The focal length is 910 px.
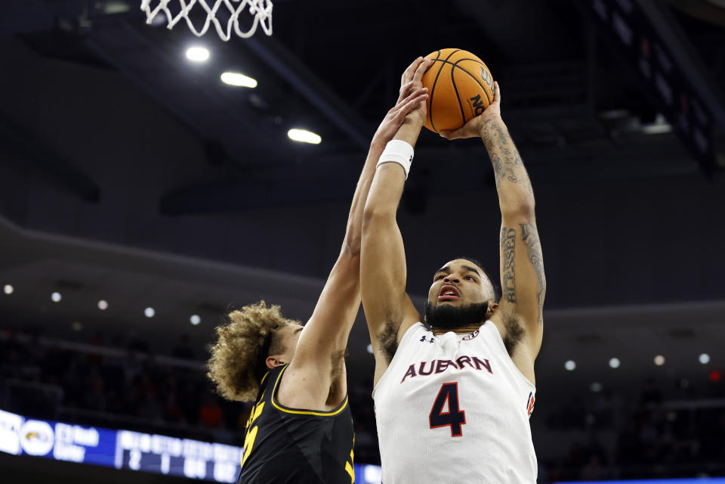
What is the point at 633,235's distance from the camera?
54.9 feet

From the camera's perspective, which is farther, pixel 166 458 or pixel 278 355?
pixel 166 458

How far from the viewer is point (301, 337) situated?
395cm

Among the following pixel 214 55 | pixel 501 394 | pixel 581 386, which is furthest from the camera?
pixel 581 386

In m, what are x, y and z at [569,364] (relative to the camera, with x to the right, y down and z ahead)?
(4.87, 2.88, 21.33)

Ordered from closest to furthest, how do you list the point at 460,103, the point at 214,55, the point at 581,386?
the point at 460,103, the point at 214,55, the point at 581,386

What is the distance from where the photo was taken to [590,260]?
1700 centimetres

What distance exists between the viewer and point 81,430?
12656 millimetres

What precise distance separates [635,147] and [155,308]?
406 inches

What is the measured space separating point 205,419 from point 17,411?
16.7 ft

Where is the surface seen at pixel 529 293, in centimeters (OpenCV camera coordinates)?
(60, 19, 330)

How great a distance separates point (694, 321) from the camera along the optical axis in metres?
17.3

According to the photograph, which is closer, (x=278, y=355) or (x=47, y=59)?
(x=278, y=355)

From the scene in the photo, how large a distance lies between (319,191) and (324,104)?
3.26 metres

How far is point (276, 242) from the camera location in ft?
57.4

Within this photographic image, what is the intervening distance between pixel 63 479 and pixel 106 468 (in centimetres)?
78

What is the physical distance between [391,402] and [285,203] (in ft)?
44.1

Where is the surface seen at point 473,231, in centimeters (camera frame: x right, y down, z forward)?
(216, -20, 1769)

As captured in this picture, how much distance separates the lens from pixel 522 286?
130 inches

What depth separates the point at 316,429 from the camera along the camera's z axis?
3.77 metres

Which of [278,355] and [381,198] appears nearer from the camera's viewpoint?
[381,198]

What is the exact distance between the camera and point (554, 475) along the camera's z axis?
594 inches

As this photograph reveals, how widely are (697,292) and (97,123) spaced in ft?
35.9
